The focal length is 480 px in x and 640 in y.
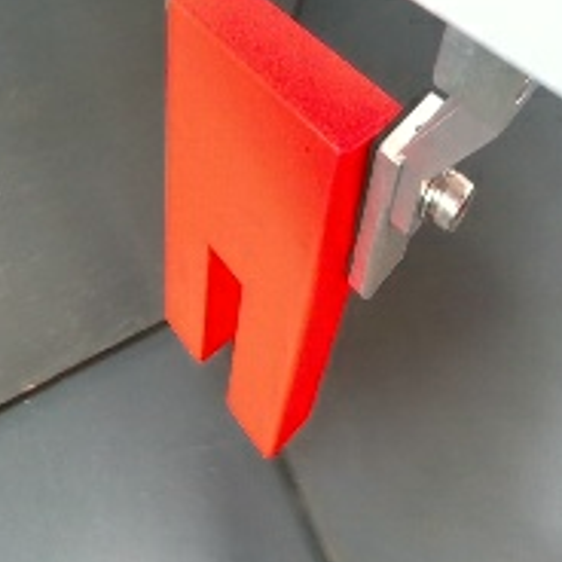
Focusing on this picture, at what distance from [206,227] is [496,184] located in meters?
0.13

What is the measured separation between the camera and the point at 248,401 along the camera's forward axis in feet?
0.57

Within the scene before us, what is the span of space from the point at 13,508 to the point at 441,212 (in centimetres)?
21.9

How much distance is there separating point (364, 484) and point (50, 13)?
0.22m

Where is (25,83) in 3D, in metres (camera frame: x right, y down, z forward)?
(-0.120, -0.070, 0.216)

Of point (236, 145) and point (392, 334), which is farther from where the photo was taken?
point (392, 334)

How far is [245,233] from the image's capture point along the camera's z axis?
0.457 ft

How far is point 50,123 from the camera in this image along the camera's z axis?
0.22 meters

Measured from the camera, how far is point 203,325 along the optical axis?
18.1 cm

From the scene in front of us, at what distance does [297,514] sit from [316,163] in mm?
167

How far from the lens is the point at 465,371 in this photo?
203mm

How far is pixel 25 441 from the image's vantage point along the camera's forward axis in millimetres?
234

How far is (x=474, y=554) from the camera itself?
0.632ft

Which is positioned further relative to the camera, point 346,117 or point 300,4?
point 300,4

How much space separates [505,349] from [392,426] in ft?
0.17

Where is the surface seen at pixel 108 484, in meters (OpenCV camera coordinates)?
(-0.085, 0.075, 0.232)

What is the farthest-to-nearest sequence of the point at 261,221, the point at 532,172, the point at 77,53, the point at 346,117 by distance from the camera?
1. the point at 77,53
2. the point at 532,172
3. the point at 261,221
4. the point at 346,117

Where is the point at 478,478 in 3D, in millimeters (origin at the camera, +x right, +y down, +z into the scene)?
(78, 59, 195)

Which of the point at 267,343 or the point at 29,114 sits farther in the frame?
the point at 29,114

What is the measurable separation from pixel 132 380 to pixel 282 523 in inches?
3.81

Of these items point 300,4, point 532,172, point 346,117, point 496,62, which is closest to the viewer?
point 496,62

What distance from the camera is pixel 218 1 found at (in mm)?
132

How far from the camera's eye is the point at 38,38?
216 millimetres
